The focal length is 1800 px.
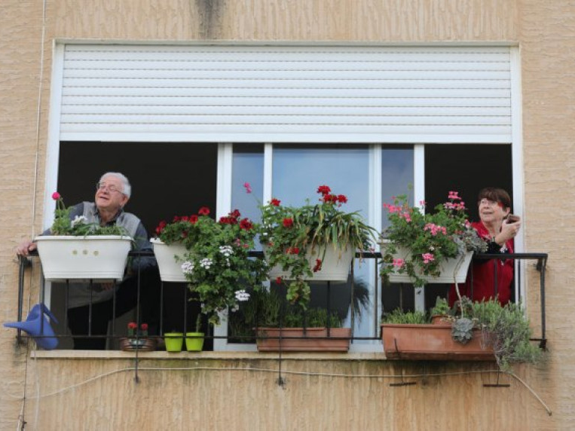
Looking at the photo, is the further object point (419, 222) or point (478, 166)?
point (478, 166)

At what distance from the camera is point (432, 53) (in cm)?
1383

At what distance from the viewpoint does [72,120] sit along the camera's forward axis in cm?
1373

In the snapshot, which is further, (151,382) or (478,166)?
(478,166)

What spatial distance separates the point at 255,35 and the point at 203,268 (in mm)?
2284

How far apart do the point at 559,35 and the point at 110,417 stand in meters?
4.38

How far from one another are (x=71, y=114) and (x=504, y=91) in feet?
10.8

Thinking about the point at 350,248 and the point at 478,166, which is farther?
the point at 478,166

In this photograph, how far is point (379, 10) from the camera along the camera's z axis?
13.7 metres

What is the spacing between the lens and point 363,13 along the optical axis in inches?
540

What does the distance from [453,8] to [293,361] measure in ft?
10.1

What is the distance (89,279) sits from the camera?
1271 cm

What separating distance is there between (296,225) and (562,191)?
82.0 inches

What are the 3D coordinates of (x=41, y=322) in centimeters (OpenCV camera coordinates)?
(-174, 76, 1278)

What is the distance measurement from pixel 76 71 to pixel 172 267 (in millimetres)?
2080

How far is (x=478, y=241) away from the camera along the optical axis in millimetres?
12554

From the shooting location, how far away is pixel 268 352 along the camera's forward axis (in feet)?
41.5

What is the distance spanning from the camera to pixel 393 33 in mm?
13711

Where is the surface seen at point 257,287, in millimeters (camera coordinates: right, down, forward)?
(-209, 498, 12482)

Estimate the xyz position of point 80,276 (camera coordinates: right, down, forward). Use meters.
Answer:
(-1.45, 0.43, 12.60)

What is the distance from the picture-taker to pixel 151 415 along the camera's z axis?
12553mm
